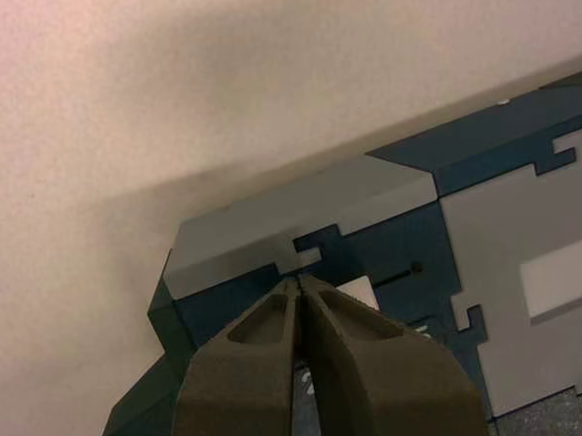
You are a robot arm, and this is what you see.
(1) How far from the spot at (471, 90) is the spot at (274, 307)?
1) 19 cm 2) 9 cm 3) 26 cm 4) 13 cm
Solution: 1
(2) What's the spatial distance between the spot at (543, 1) and the spot at (360, 350)?
1) 24 cm 2) 13 cm 3) 45 cm
Solution: 1
(3) Measure the straight-line distance from the spot at (495, 309) to the spot at (429, 252).
1) 4 cm 2) 2 cm
Solution: 1
(4) Give me the depth of the spot at (495, 309).
1) 17 cm 2) 11 cm 3) 26 cm
Solution: 1
(5) The spot at (429, 252) is how far from the camera?
1) 25 cm 2) 16 cm
Solution: 2
